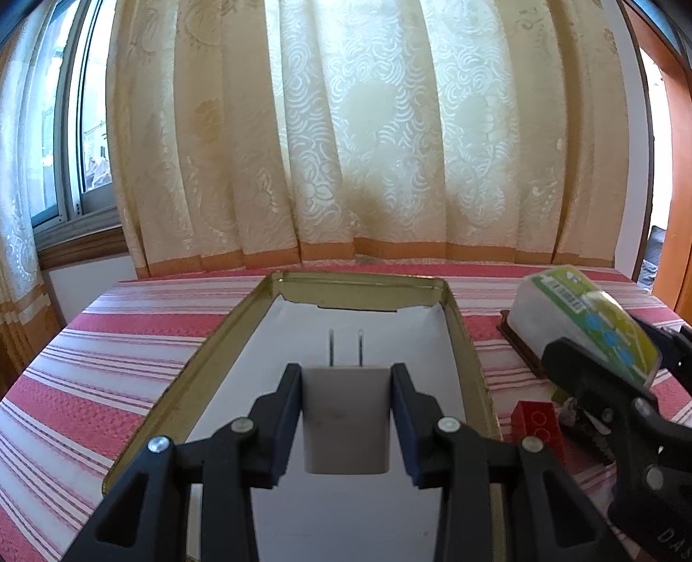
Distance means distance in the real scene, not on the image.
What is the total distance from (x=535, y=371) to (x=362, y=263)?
331 millimetres

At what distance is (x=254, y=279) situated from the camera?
42.8cm

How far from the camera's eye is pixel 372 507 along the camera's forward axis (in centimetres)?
12.1

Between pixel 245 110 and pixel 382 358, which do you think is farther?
pixel 245 110

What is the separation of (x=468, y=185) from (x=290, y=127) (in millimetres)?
295

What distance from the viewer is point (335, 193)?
414 millimetres

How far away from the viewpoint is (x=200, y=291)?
392 mm

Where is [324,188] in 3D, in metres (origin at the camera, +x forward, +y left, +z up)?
(0.405, 0.032, 0.137)

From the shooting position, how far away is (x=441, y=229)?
449 mm

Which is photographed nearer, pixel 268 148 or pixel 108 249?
pixel 268 148

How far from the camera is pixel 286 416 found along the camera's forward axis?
0.268ft

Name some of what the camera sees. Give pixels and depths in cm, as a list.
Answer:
- white-lined gold tray (176, 391): 15.2 cm
- red toy brick (537, 424): 14.4 cm
- box (586, 321): 8.1 cm
- white plug adapter (347, 419): 10.2 cm

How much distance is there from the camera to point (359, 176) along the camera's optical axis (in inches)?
17.02

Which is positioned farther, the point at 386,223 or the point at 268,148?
the point at 386,223

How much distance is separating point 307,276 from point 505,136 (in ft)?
1.262

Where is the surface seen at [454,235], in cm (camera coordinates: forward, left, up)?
(46.8, -19.0, 8.1)

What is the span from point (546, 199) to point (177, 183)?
64.7 centimetres

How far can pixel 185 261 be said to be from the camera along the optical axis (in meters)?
0.451
